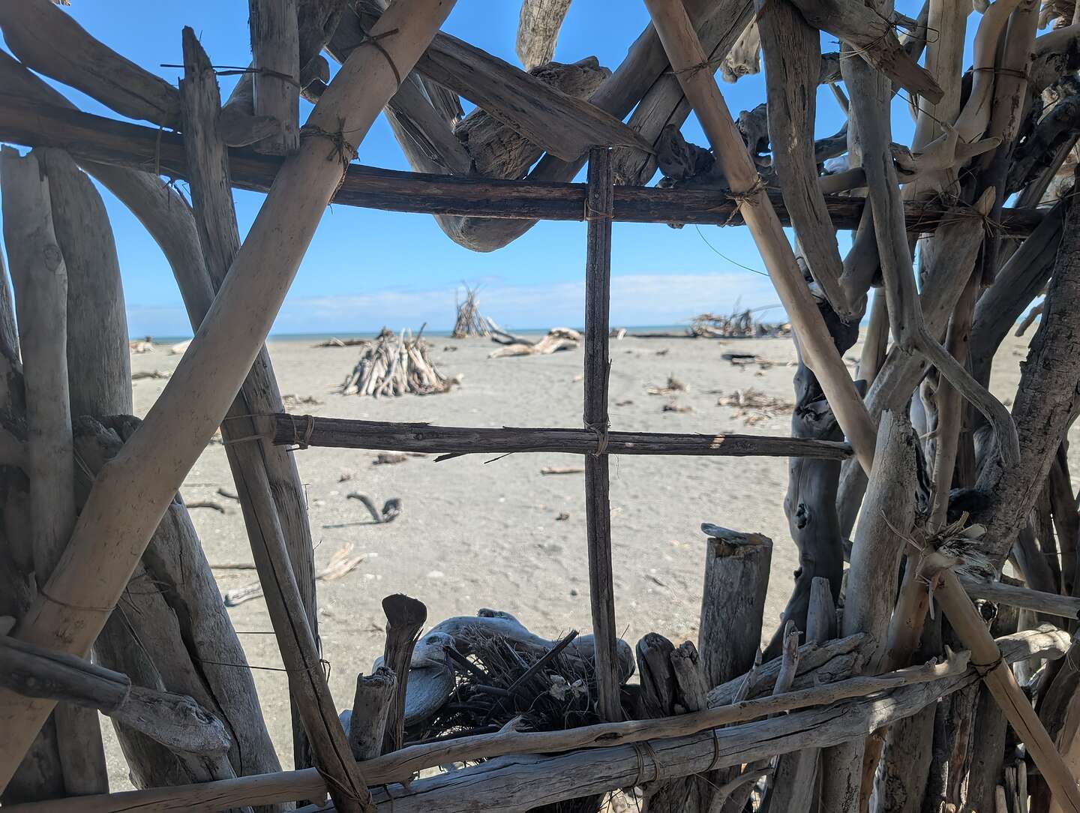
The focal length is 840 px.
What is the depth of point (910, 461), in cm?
147.5
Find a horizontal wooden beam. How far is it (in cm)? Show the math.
Pixel: (527, 439)
Edge pixels: (259, 431), (847, 448)
Size in the image = sqrt((847 - 259)^2 + (448 - 431)^2) = 588 px
Physical size ≈ 93.8 cm
Depth = focal length * physical size / size in the image = 840 * 93.8 / 588 = 134.0 cm
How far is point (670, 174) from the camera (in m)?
1.484
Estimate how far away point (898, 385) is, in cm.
162.5
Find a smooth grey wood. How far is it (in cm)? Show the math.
Pixel: (200, 304)
Edge pixels: (184, 34), (308, 763)
Size in the image = sqrt((308 - 184)^2 + (763 - 34)^2) = 739 px
Physical size ≈ 110.3 cm
Depth = focal length * physical size / size in the image = 840 * 110.3 / 739 = 125.4 cm
